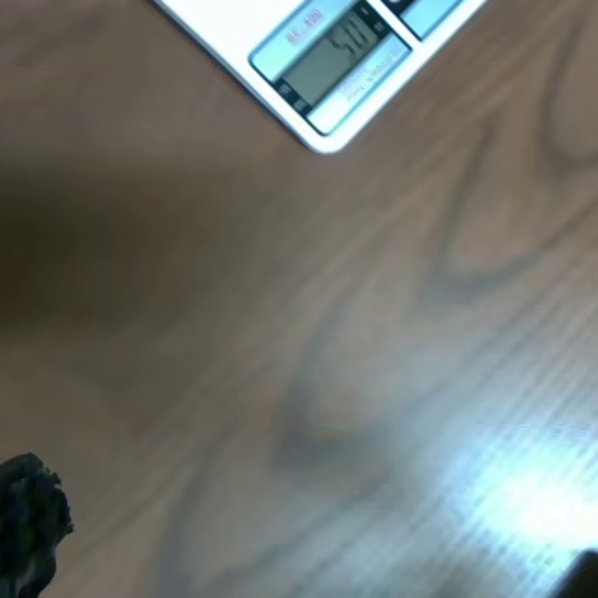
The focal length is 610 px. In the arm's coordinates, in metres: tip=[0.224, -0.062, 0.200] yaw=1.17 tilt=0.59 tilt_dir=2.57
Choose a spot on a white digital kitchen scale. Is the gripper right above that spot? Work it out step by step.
White digital kitchen scale: at (324, 19)
Where the gripper would land: (300, 404)
Gap right in the image ~ 0.006 m
Gap up in the image ~ 0.191 m
Image right, in the arm's axes = (cos(yaw), sin(yaw)) = (cos(1.17), sin(1.17)) = (0.390, 0.921)
Image up, in the arm's axes = (-sin(yaw), cos(yaw)) = (-0.921, 0.390)
Move = gap right * image right + gap up * image up = 0.006 * (0.390, 0.921) + 0.191 * (-0.921, 0.390) = (-0.174, 0.080) m
New position = tip + move = (0.224, -0.062) + (-0.174, 0.080) = (0.050, 0.018) m
Distance to move = sqrt((-0.174)**2 + 0.080**2) = 0.192 m
Lined up (within 0.02 m)? 0.192 >= 0.02, so no
